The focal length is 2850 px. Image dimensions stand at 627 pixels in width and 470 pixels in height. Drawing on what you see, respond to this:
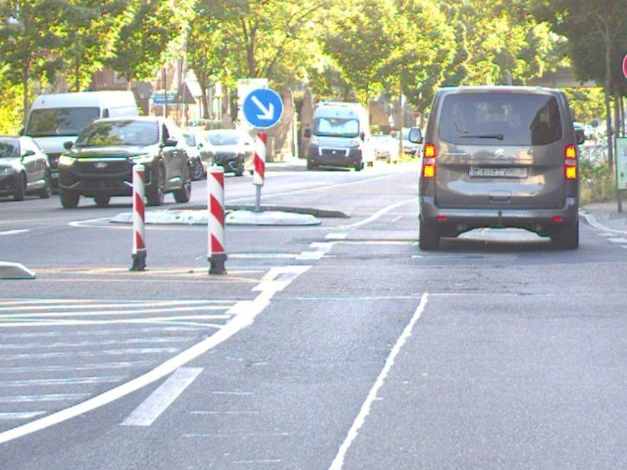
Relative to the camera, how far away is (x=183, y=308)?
70.5 ft

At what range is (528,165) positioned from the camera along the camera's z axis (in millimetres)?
31813

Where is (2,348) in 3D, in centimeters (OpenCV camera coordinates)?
(-195, 70, 1809)

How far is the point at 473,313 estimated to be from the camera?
21.3 metres

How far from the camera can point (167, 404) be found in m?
14.7

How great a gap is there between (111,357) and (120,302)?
16.3ft

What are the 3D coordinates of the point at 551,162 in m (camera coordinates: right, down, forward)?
(2.66, -0.81, 31.76)

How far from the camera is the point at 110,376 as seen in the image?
16174 millimetres

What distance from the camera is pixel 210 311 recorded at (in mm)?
21281

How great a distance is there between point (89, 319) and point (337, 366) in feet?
13.2

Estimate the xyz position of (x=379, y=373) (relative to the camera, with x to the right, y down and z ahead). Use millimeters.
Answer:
(385, 794, 16455)

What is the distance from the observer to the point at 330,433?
13.4 metres

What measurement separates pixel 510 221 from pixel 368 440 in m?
19.5

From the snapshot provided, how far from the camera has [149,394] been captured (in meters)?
15.2

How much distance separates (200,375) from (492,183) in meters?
15.9

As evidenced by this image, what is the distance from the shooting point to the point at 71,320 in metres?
20.6
